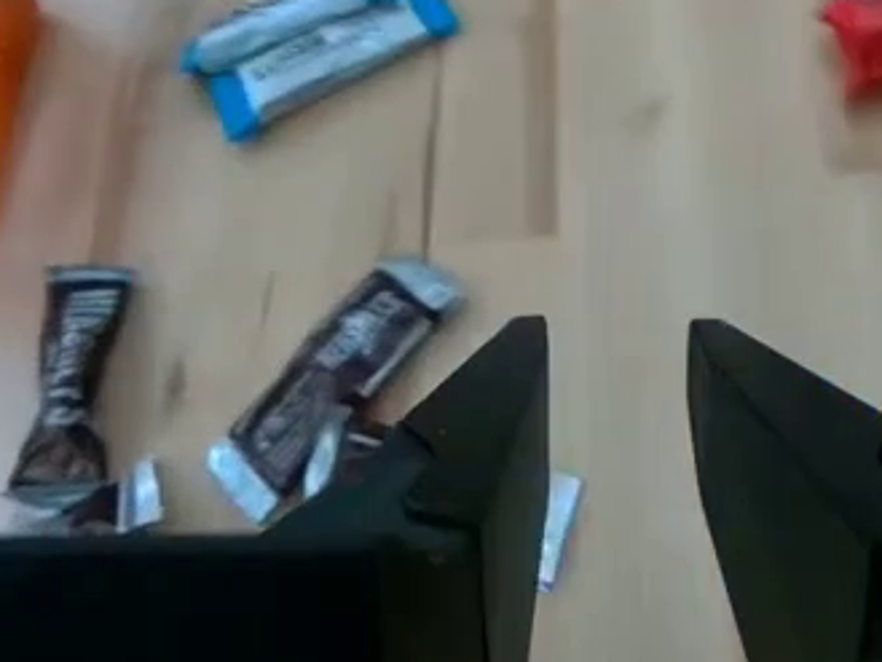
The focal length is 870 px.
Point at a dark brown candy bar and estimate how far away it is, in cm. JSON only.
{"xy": [60, 473], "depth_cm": 26.3}
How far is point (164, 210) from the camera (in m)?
0.322
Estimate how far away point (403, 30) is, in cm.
33.0
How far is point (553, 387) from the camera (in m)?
0.259
